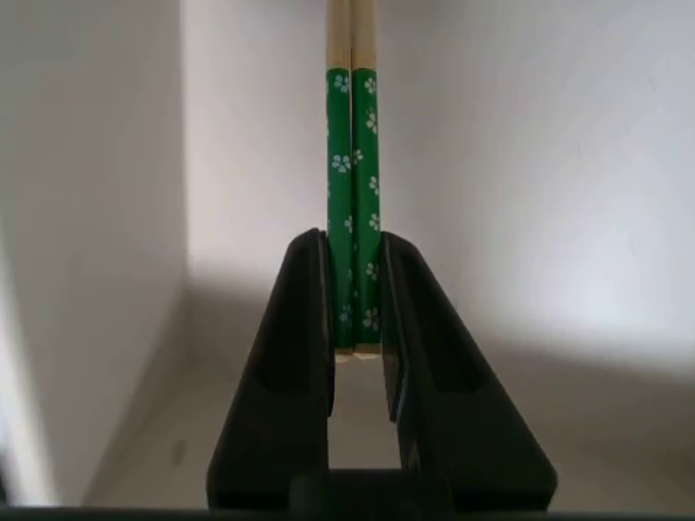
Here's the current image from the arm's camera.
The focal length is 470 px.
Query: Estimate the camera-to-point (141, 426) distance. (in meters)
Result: Somewhere near 0.261 m.
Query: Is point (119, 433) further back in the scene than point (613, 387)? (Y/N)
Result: N
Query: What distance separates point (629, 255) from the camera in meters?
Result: It's about 0.265 m away.
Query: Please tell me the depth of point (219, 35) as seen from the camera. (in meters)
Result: Point (219, 35) sits about 0.235 m away.
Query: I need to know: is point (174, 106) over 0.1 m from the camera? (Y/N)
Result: Y
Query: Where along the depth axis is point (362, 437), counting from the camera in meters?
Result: Roughly 0.264 m.
